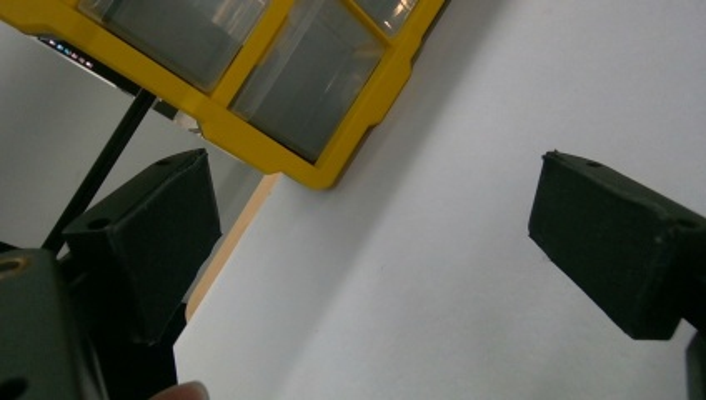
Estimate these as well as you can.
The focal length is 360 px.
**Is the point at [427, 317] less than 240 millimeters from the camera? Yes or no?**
Yes.

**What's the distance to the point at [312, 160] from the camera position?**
About 300 millimeters from the camera.

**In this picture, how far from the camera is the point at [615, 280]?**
I'd estimate 70 millimeters.

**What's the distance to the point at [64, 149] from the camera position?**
1273 millimeters from the camera.

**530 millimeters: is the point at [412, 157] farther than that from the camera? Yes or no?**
No.

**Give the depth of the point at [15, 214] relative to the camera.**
Around 1252 millimeters.

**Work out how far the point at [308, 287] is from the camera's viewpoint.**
About 268 millimeters from the camera.

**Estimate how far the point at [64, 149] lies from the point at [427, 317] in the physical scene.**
About 1542 millimeters.

